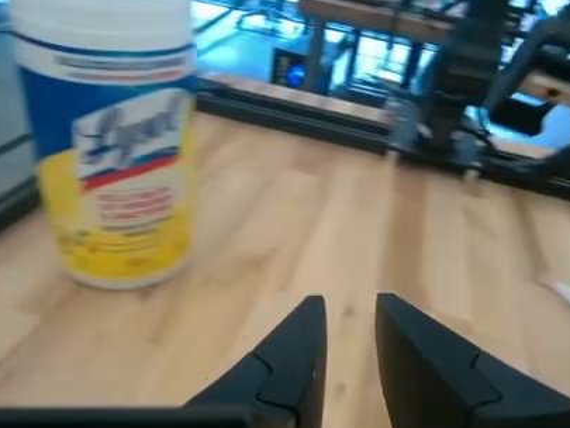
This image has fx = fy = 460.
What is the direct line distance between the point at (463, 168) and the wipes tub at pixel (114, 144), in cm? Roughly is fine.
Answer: roughly 46 cm
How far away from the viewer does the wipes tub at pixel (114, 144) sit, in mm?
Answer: roughly 290 mm
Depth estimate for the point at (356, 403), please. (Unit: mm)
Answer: roughly 293 mm
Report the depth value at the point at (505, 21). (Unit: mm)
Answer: roughly 518 mm
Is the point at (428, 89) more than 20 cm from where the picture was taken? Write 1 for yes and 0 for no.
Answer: 1
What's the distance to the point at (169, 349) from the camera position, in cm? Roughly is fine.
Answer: roughly 31 cm
